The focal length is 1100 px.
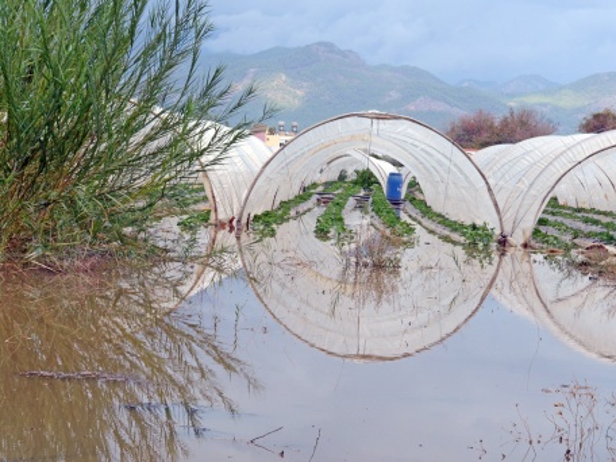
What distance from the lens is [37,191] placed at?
10182mm

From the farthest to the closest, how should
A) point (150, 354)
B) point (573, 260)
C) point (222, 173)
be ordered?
point (222, 173) > point (573, 260) > point (150, 354)

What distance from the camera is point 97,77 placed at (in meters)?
9.76

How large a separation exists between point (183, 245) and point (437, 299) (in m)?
5.06

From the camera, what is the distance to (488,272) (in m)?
14.4

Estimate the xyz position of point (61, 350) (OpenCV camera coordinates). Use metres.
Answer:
(-1.68, 0.81, 7.52)

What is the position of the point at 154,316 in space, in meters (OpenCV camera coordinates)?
(-1.29, 0.72, 9.27)

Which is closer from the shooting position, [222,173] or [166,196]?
[166,196]

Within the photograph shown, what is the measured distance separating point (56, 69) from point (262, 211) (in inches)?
593

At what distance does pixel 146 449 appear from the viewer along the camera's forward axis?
530cm

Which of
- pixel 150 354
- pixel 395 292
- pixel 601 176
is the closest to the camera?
pixel 150 354

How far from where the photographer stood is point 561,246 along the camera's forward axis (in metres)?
18.2

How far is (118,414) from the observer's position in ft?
19.4

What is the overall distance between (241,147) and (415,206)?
28.3 feet

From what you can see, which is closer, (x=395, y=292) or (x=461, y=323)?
(x=461, y=323)

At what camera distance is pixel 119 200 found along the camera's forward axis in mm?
11124

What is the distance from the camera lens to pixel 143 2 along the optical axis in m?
10.5

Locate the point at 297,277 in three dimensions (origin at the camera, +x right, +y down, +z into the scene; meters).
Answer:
(-0.12, 0.55, 12.90)

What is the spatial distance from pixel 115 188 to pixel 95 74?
1.58 meters

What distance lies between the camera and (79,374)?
666 centimetres

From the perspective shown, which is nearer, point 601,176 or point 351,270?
point 351,270

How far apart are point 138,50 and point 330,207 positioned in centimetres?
1724

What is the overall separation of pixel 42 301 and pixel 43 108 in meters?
1.65
